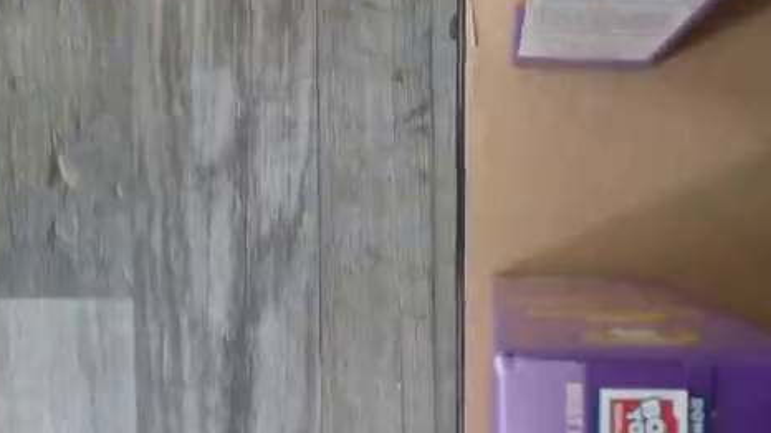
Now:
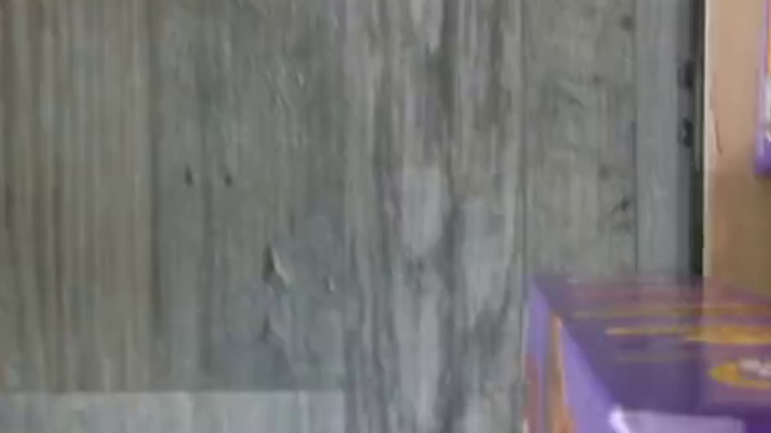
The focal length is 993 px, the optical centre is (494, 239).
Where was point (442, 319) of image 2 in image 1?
[235, 225]
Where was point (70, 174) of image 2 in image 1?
out of view
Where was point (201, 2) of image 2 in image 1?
out of view
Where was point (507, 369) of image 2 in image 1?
[301, 275]
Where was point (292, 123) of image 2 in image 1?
[77, 23]
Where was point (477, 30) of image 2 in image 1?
out of view
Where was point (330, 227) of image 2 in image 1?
[118, 130]
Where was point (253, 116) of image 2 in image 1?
[38, 16]
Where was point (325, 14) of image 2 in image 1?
out of view
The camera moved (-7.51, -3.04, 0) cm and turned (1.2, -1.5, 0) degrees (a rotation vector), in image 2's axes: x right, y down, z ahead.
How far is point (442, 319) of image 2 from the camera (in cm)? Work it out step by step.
Match in image 1: (235, 225)
Lens distortion: small
With the camera's turn undone = (235, 225) rotated by (-1.2, 1.5, 0) degrees = (263, 246)
Disparity in x = 263 - 442 = -179 px
Pixels from centre = 263 - 494 = -231 px
Depth = (focal length * move right - pixels from centre * move ahead) / disparity = (993 * (-7.51) - (-231) * 0) / (-179) = (-7457.43 - 0) / (-179) = -7457.43 / (-179) = 41.7 cm
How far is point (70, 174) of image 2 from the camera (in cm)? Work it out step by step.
Match in image 1: out of view, so can't triangulate
Depth: about 41.7 cm
